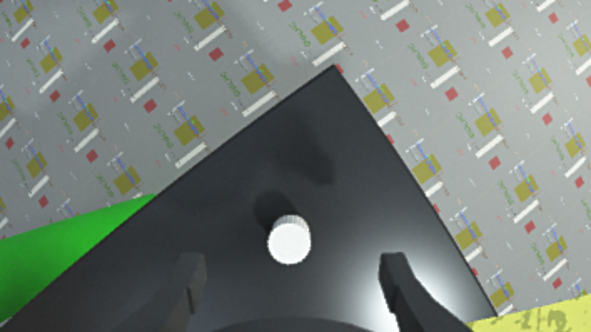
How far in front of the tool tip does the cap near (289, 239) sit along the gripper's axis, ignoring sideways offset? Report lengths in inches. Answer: 1.4 in
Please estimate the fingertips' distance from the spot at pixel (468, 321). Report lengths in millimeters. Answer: 128 mm
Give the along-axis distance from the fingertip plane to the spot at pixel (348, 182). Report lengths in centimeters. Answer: 6.6 cm
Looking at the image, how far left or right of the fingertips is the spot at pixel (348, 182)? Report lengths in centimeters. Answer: 2.8 cm to the right
